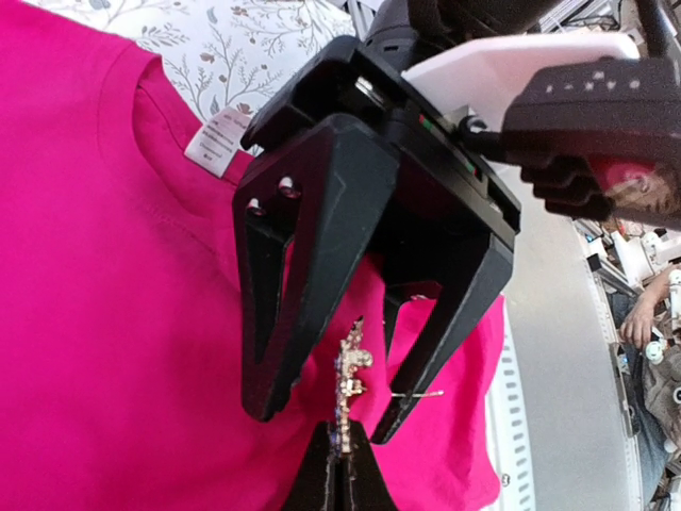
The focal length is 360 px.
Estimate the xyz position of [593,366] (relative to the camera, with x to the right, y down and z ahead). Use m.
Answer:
(0.348, 0.158, 0.392)

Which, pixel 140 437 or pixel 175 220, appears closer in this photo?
pixel 140 437

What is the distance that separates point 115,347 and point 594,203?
0.555ft

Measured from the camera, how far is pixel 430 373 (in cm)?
10.6

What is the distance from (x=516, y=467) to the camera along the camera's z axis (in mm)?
226

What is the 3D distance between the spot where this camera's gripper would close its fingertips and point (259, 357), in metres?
0.03

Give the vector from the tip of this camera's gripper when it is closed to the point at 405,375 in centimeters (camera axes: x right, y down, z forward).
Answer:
(2.1, -1.3, 1.5)

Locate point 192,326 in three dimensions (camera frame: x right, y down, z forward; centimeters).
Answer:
(-6.3, 3.3, 14.7)

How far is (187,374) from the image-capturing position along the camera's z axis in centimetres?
13.7

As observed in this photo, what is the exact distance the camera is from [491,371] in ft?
0.73

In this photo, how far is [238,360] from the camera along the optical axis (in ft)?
0.50

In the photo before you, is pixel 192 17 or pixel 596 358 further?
pixel 596 358

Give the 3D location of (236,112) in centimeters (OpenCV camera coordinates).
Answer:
(-6.1, -8.5, 20.6)

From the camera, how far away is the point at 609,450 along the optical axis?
33.8 cm

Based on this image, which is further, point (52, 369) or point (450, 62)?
point (52, 369)

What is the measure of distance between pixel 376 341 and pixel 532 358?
0.26 meters

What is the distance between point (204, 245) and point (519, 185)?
1.496ft

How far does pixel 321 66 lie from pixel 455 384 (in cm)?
20.2

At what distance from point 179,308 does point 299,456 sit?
0.281 feet

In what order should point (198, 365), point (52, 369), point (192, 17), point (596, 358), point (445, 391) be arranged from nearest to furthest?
point (52, 369) → point (198, 365) → point (445, 391) → point (192, 17) → point (596, 358)

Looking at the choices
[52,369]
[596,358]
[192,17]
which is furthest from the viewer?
[596,358]

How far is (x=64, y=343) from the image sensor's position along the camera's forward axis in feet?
0.37

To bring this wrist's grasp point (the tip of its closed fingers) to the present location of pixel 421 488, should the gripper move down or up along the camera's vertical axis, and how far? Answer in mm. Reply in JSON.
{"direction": "down", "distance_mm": 82}

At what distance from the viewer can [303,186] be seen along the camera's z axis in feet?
0.29

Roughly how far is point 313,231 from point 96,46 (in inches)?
8.48

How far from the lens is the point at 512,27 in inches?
4.62

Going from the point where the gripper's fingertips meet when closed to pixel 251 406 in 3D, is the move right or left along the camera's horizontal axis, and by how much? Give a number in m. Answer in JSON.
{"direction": "left", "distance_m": 0.023}
